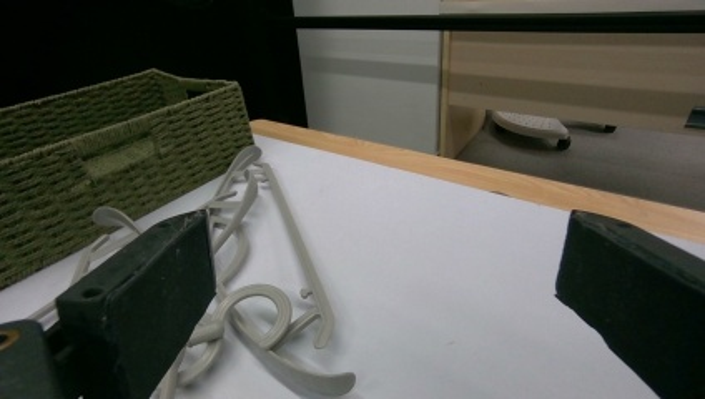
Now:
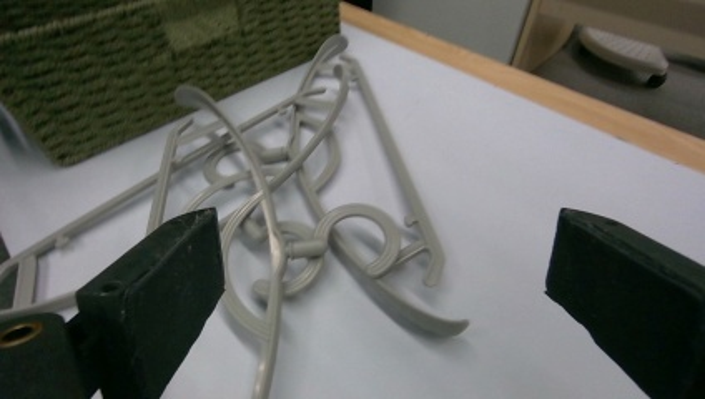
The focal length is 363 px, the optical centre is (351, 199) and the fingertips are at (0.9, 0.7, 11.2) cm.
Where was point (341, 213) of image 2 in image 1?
[238, 295]
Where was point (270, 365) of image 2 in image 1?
out of view
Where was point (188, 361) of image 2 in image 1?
out of view
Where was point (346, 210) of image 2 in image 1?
[242, 292]
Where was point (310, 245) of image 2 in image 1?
[207, 329]
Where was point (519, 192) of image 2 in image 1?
[412, 252]
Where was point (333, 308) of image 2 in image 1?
[233, 389]
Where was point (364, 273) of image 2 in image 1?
[259, 347]
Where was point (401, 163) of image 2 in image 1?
[301, 243]
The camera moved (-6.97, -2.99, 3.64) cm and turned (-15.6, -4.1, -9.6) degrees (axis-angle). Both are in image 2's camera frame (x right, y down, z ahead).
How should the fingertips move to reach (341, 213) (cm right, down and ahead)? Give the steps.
Same point in image 1: (238, 295)
Lens distortion: small
Corrected for the turn = (238, 295) rotated by (15.6, 4.1, 9.6) degrees = (263, 177)
Parallax in x = 263 - 341 = -78 px
Pixels from centre = 263 - 351 = -88 px
Depth = (focal length * move right - pixels from centre * move ahead) / parallax = (363 * (-6.97) - (-88) * 3.64) / (-78) = (-2530.11 - (-320.32)) / (-78) = -2209.79 / (-78) = 28.3 cm
Right of the camera = (x - centre x) * depth / focal length = (341 - 351) * 28.3 / 363 = -0.8 cm
Down from the camera = (y - centre y) * depth / focal length = (213 - 199) * 28.3 / 363 = 1.1 cm
From the fingertips = (right, down, depth) - fingertips = (-0.8, 1.1, 28.3) - (0.9, 0.7, 11.2) = (-1.7, 0.4, 17.1) cm
Between the fingers? no
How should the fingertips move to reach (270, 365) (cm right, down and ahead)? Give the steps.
Same point in image 1: out of view, so can't triangulate
Depth: about 22.8 cm
Right of the camera = (x - centre x) * depth / focal length = (270 - 351) * 22.8 / 363 = -5.1 cm
Down from the camera = (y - centre y) * depth / focal length = (365 - 199) * 22.8 / 363 = 10.4 cm
From the fingertips = (right, down, depth) - fingertips = (-5.1, 10.4, 22.8) - (0.9, 0.7, 11.2) = (-6.0, 9.7, 11.6) cm
Between the fingers? no
